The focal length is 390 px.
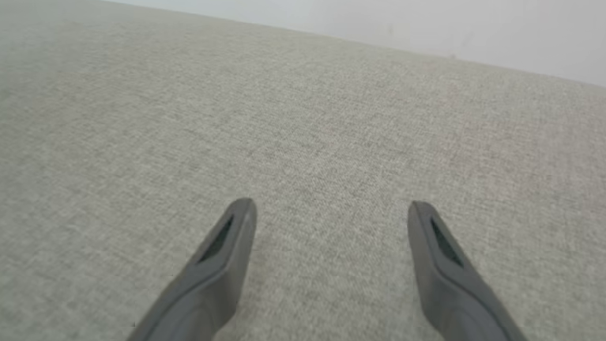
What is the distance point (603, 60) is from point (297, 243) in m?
0.464

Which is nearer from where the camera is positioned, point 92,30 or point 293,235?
point 293,235

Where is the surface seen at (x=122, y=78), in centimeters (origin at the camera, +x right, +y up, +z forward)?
(-9.1, 4.6, 20.2)

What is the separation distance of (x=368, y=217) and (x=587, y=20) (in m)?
0.427

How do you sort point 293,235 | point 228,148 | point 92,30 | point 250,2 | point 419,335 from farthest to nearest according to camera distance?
point 250,2 → point 92,30 → point 228,148 → point 293,235 → point 419,335

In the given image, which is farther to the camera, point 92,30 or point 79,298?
point 92,30

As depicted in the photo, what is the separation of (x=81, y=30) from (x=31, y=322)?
0.233m

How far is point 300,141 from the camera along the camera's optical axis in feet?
0.498

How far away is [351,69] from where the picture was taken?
0.206 m

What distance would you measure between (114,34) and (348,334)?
25.3 centimetres

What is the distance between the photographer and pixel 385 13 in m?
0.496

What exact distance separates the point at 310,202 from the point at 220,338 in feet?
0.157

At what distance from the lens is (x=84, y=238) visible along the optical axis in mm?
120

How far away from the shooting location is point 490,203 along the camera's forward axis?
12.3 centimetres

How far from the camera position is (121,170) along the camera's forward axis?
0.143 m

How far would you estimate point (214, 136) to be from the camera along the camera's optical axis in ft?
0.511

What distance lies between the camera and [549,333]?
0.090m

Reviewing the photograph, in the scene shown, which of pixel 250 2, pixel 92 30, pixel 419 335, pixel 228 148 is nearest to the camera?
pixel 419 335

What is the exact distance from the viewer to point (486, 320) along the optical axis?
7.0 centimetres

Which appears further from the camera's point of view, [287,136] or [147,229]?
[287,136]

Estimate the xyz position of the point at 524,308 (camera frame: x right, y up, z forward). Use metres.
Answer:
(0.056, -0.035, 0.096)

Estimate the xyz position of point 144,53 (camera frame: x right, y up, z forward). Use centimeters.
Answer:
(-9.2, 6.8, 23.1)

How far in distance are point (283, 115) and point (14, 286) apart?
0.345ft
